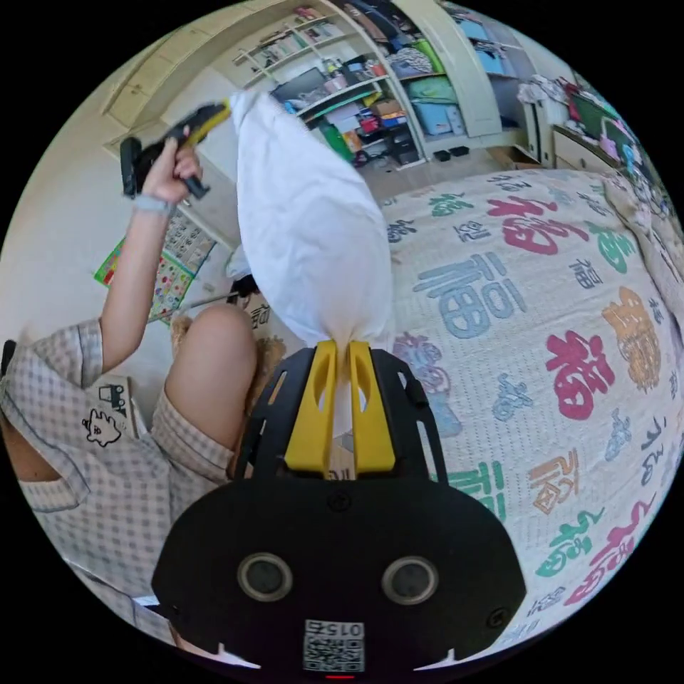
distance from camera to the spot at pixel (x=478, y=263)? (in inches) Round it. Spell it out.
twelve inches
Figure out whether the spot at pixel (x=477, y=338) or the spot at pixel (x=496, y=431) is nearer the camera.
the spot at pixel (x=496, y=431)
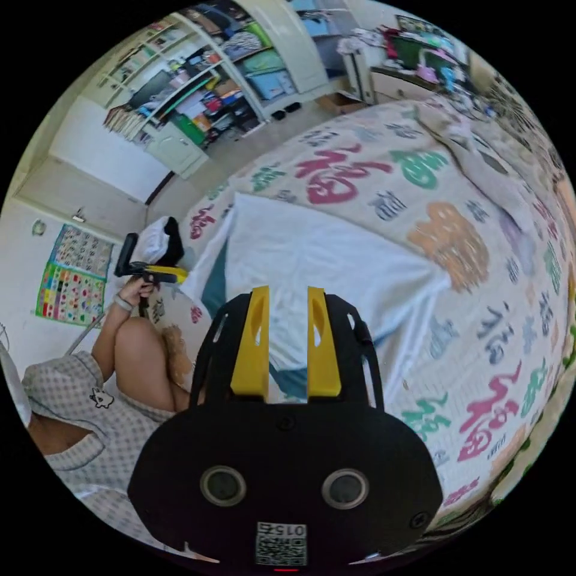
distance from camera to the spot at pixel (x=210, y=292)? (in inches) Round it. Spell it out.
seventeen inches
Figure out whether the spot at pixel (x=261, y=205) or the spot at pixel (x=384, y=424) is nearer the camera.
the spot at pixel (x=384, y=424)
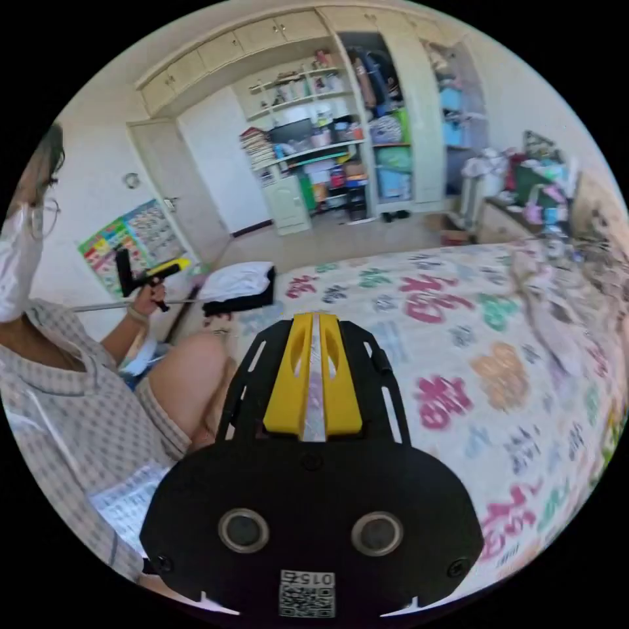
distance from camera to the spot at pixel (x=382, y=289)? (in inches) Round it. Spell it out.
twenty-three inches
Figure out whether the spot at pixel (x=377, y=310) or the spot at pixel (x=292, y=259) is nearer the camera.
the spot at pixel (x=377, y=310)
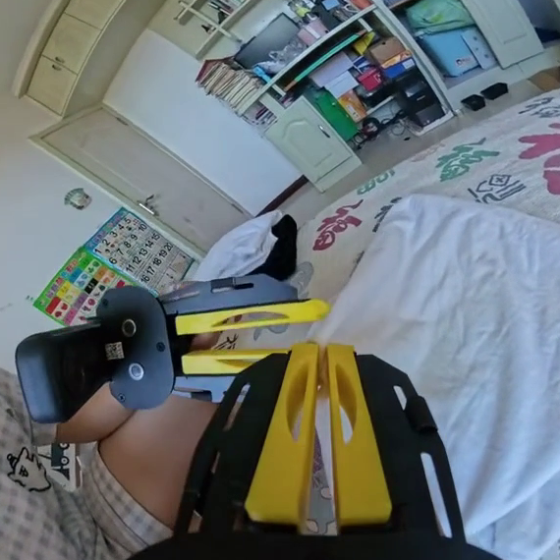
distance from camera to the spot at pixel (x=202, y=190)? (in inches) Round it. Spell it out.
one hundred twelve inches
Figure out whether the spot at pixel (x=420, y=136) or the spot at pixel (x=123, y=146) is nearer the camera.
the spot at pixel (x=420, y=136)
